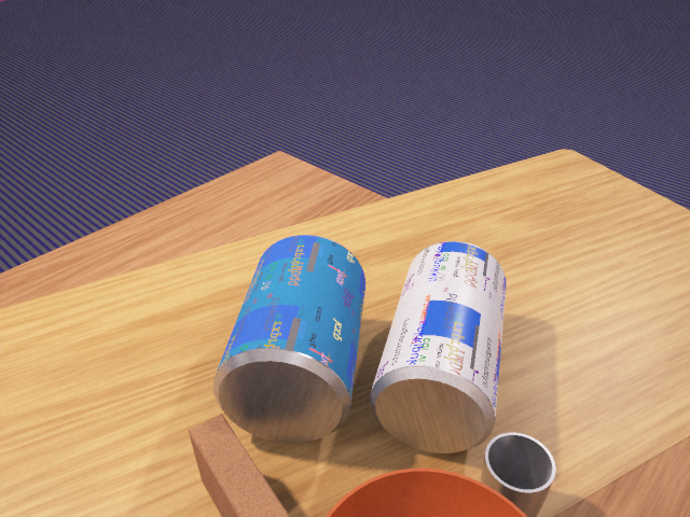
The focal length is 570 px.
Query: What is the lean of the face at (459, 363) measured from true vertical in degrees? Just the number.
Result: 71
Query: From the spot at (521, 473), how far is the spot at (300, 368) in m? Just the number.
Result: 0.127
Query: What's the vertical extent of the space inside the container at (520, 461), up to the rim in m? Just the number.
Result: 0.036
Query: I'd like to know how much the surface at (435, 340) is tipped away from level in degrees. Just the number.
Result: 6
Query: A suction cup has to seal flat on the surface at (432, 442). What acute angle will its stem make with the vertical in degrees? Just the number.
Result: 90
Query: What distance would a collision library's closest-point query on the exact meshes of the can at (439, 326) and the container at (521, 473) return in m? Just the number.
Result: 0.009
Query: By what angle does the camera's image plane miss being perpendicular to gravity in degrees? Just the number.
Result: 54
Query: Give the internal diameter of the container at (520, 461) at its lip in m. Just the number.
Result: 0.029
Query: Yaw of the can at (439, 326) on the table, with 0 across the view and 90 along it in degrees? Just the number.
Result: 74
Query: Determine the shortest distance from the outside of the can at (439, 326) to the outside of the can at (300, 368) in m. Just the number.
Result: 0.010
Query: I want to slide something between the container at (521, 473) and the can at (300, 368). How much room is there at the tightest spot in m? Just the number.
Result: 0.072
